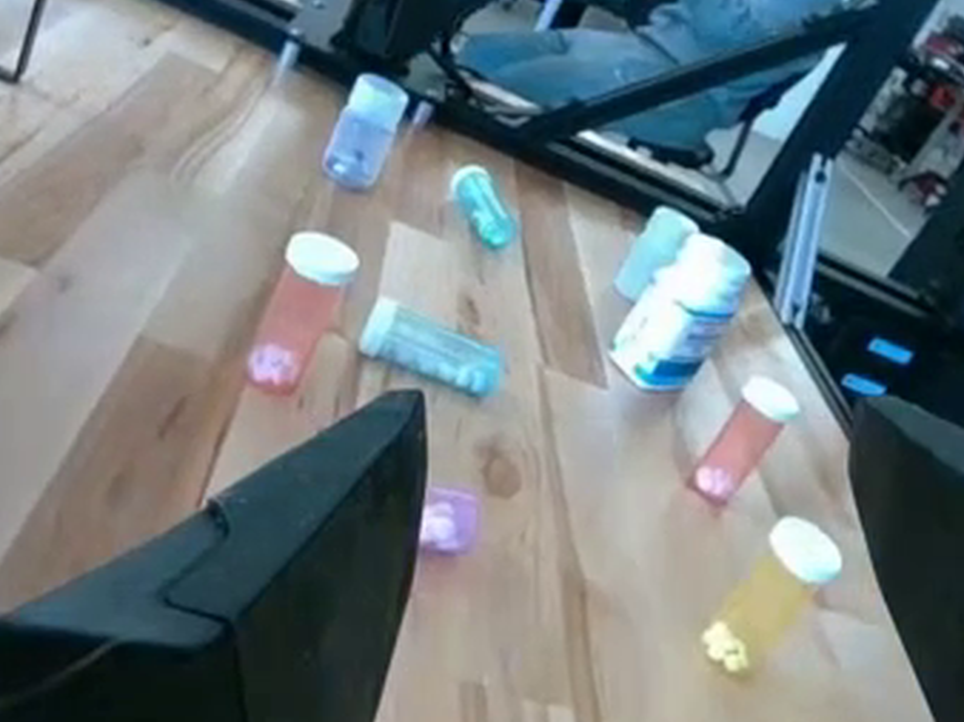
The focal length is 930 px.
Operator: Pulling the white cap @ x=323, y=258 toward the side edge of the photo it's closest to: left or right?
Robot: left
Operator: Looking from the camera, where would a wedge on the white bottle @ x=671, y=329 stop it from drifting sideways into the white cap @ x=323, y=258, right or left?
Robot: left
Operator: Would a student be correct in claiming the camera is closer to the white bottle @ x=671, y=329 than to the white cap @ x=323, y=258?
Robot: no
